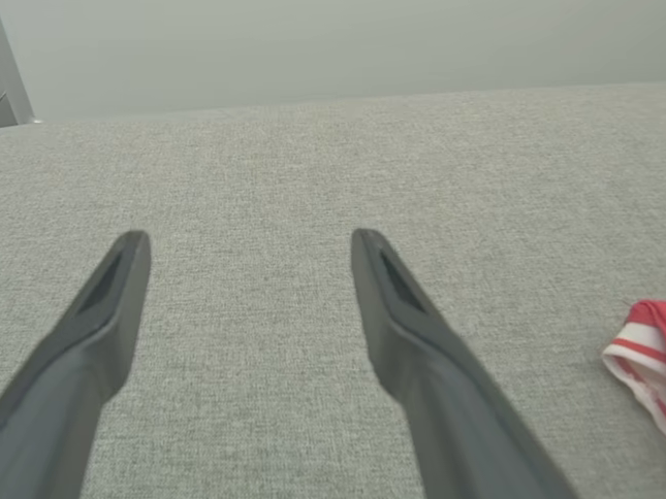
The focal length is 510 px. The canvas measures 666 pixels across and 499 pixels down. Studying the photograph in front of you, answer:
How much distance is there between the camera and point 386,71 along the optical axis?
66.0 cm

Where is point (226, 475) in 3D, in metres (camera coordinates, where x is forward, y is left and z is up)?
(0.178, 0.037, -0.080)

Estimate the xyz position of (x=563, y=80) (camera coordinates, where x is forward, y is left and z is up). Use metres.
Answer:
(0.699, -0.293, 0.220)

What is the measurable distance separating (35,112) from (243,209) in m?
0.53

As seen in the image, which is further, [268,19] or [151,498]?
[268,19]

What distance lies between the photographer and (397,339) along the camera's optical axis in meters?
0.08

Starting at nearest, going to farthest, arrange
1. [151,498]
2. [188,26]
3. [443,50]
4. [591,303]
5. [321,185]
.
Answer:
1. [151,498]
2. [591,303]
3. [321,185]
4. [188,26]
5. [443,50]

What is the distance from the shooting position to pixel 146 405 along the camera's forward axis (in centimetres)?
19.3

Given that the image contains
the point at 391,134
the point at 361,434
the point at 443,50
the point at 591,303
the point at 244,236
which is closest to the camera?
the point at 361,434

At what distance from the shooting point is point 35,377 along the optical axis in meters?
0.06

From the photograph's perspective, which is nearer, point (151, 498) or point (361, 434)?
point (151, 498)

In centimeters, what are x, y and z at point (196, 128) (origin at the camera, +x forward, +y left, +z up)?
(37.4, 10.4, 9.5)

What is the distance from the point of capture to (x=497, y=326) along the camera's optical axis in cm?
23.0

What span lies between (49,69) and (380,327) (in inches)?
26.73

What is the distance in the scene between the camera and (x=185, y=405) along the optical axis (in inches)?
7.65

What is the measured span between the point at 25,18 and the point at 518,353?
64.4 cm

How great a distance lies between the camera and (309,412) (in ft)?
0.65

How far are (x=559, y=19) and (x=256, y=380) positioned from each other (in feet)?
2.06

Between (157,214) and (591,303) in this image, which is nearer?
(591,303)

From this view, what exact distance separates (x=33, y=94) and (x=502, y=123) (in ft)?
1.92

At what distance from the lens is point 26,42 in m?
0.56

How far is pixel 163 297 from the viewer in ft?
0.76
